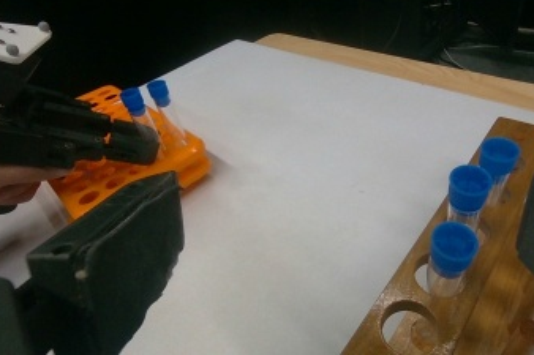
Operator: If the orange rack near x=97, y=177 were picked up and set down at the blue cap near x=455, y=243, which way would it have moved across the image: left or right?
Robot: right
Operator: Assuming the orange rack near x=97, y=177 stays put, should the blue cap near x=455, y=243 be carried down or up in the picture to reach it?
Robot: up
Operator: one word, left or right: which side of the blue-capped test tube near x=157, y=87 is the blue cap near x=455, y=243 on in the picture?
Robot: right
